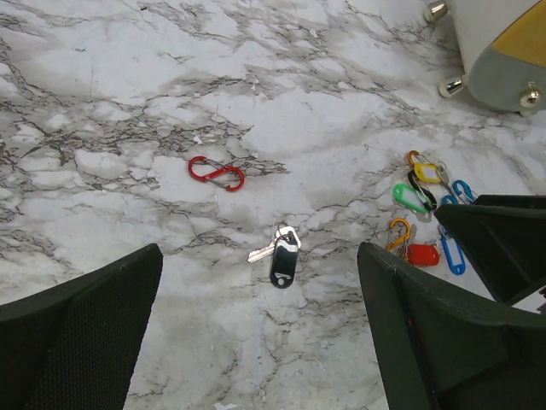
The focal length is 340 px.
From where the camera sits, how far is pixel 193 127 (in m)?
0.31

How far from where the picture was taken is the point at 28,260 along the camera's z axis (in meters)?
0.24

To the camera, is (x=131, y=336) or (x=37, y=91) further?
(x=37, y=91)

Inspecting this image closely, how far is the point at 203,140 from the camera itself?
0.31 meters

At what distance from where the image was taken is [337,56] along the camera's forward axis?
1.300ft

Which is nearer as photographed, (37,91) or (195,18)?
(37,91)

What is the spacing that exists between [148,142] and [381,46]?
1.057 ft

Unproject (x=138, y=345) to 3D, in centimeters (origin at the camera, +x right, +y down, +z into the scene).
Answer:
(-5.1, 5.0, 12.3)

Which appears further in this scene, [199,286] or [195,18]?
[195,18]

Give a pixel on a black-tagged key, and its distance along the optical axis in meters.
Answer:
(285,260), 0.303 meters

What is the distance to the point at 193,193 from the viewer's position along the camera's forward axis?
292mm

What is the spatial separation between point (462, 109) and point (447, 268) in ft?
0.74

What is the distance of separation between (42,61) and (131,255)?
251mm

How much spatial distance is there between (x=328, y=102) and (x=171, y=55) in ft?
0.56

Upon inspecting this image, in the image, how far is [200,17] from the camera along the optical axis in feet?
1.13

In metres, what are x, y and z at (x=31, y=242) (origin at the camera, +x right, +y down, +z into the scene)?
(-0.178, 0.024, 0.240)

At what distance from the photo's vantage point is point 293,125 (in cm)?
34.7

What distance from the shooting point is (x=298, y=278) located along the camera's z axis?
0.30m
